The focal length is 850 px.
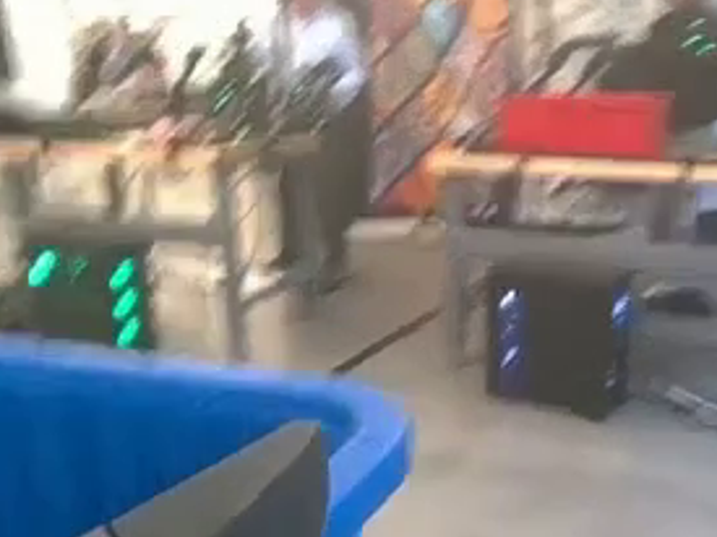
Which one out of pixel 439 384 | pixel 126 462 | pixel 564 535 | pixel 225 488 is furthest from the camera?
pixel 439 384

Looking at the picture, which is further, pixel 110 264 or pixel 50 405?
pixel 110 264

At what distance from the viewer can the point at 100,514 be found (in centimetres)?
39.1

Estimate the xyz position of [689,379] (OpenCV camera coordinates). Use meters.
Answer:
(1.217, 0.404, 2.931)

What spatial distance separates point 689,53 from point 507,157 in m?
0.79

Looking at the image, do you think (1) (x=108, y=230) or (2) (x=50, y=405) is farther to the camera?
(1) (x=108, y=230)

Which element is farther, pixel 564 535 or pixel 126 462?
pixel 564 535

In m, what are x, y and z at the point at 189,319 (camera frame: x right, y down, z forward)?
(-0.745, 0.238, 3.942)

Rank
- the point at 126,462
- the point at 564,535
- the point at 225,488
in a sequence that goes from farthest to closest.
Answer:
the point at 564,535 → the point at 126,462 → the point at 225,488

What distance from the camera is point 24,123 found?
3.90 metres

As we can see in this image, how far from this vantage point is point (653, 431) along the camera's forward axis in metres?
2.65

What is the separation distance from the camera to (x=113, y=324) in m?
3.56

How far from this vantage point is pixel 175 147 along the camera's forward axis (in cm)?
346.4

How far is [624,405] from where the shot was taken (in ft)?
9.37

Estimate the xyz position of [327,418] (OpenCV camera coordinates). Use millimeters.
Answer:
(-11, 56, 315)

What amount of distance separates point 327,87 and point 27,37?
4.257ft

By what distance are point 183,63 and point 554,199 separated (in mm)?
1870

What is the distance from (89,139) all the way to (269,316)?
43.54 inches

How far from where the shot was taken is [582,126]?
2.81 m

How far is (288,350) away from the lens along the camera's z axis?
3639 millimetres

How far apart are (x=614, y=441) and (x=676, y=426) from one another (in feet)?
0.83

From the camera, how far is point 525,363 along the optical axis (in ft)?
9.50

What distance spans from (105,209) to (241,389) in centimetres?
356.1
